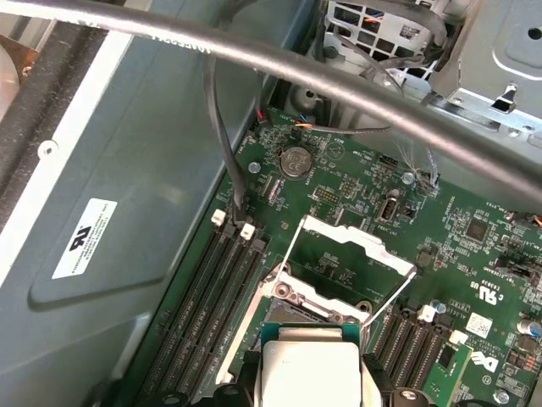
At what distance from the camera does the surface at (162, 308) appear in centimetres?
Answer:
21.9 cm.
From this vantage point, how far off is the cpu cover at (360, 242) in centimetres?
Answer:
16.4 cm.
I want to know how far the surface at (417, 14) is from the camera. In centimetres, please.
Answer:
14.4 cm.
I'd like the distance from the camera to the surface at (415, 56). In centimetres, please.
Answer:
20.8 cm.
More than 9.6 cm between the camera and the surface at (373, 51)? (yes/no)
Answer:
Yes.
